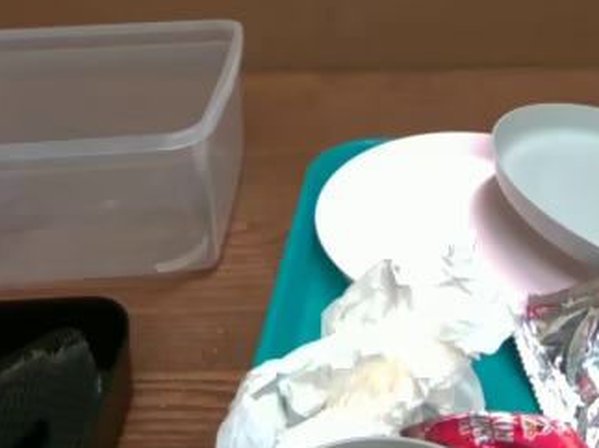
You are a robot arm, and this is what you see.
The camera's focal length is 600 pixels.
Find: distance between gripper tips and the white napkin seen at <382, 376>. -> 6.1 inches.
Q: in the tool frame, how should the end effector translate to align with the red wrapper seen at <525, 445>? -> Right 2.2 inches, then down 5.4 inches.
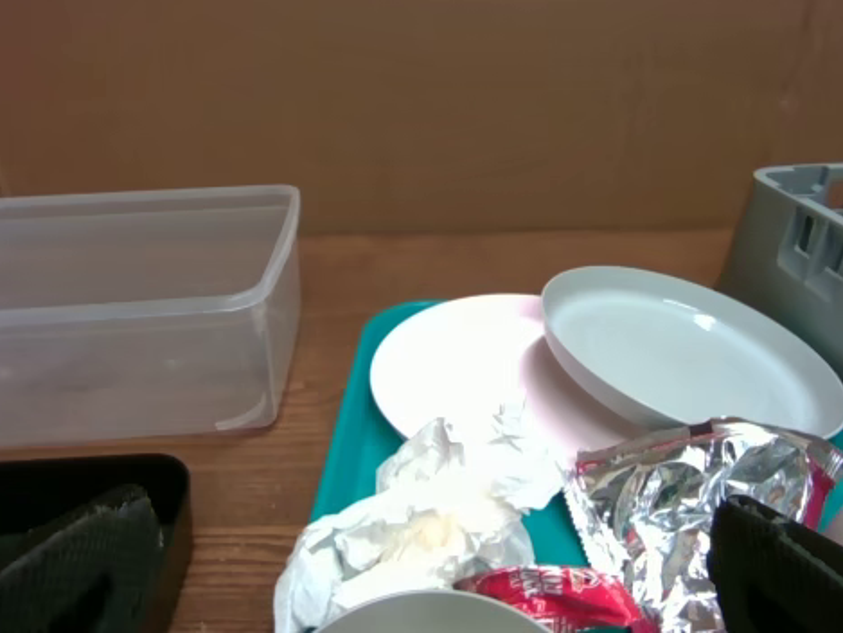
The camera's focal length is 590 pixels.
Find: distance between gripper tips and the white napkin seen at <475, 472>. -> 6.2 inches.
Q: in the tool frame, how should the end effector translate to align with the red wrapper seen at <574, 597>? -> Right 2.2 inches, then down 5.4 inches.
